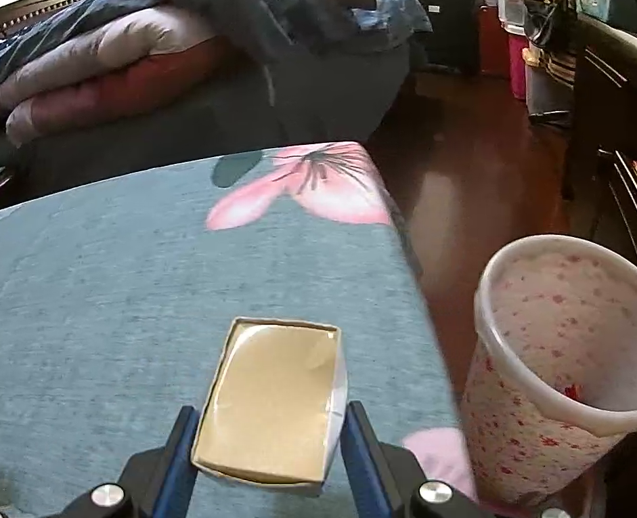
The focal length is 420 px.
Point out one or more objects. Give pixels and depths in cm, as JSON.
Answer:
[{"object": "small open cardboard box", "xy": [273, 402], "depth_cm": 10.5}]

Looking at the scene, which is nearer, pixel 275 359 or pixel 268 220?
pixel 275 359

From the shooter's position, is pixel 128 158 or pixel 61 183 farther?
pixel 61 183

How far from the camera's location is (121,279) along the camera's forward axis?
0.877 ft

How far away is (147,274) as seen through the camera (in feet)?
0.881

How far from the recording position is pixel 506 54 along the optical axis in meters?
2.239

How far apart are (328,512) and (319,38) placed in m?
0.866

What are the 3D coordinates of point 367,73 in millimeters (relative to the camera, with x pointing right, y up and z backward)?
(162, 576, -1195)

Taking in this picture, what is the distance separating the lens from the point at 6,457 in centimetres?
15.7

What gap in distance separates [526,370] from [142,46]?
0.616 metres

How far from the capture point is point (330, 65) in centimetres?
90.9

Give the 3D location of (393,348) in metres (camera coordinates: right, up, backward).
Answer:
(0.038, -0.044, -0.201)

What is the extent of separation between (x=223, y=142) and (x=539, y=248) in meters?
0.458

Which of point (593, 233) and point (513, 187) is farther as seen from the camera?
point (513, 187)

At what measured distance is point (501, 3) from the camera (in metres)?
1.873

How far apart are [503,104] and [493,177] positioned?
93.7 cm

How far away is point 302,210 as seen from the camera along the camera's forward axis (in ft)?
1.016

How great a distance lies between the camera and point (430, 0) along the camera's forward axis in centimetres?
216.0
